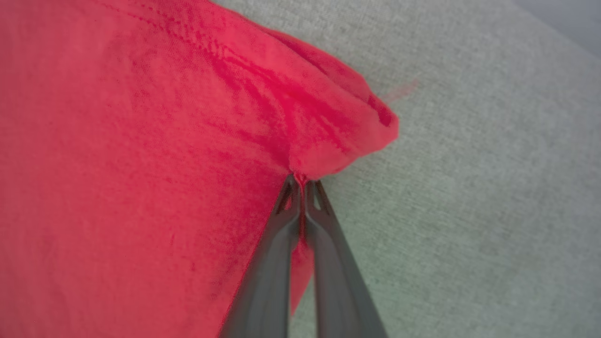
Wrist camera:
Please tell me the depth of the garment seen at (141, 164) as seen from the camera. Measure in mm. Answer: 101 millimeters
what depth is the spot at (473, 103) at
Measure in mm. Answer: 88 millimeters
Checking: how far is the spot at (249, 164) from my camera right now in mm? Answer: 100 millimeters
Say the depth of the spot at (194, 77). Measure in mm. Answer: 98 millimeters
